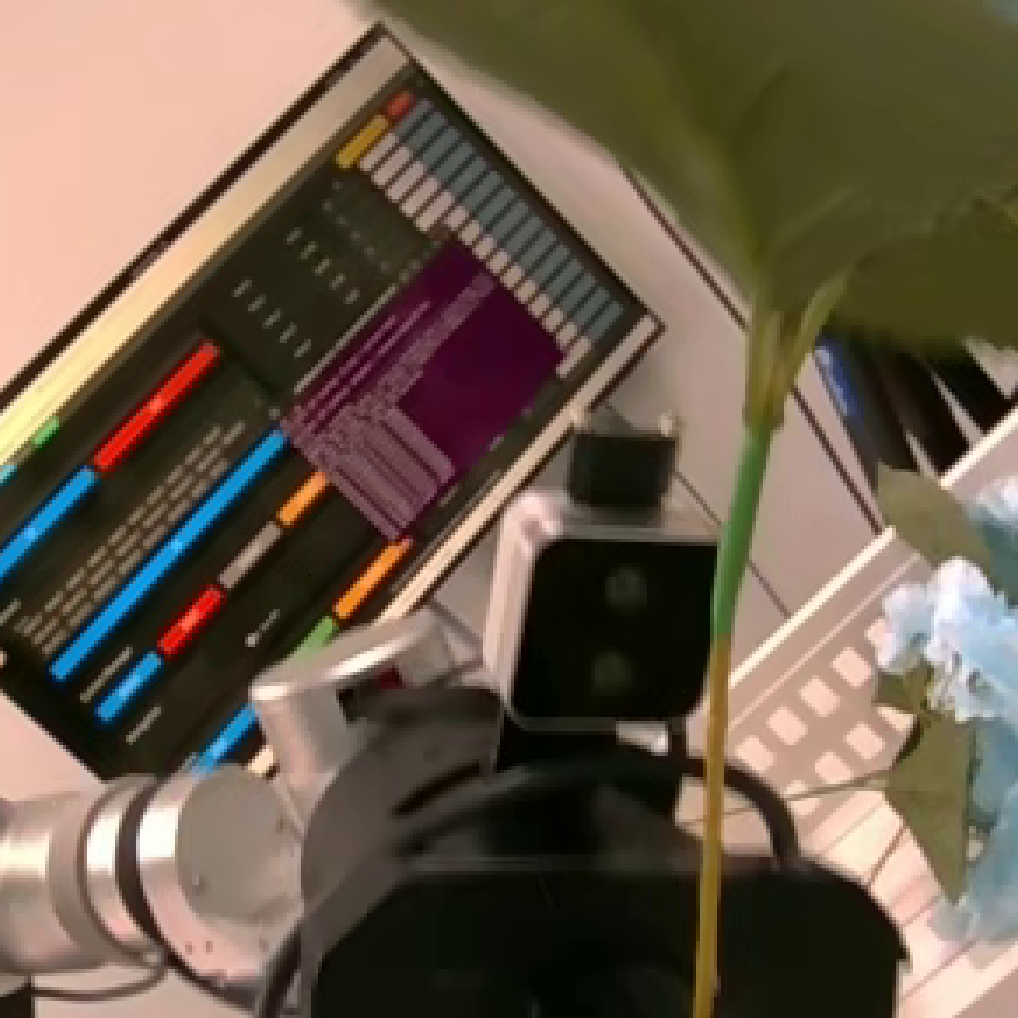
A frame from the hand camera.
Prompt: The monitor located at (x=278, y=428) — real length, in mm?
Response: 1096 mm, roughly.

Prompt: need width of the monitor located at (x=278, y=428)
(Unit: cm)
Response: 59.5 cm

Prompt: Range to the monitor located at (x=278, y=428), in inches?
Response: That's 77.7 in.

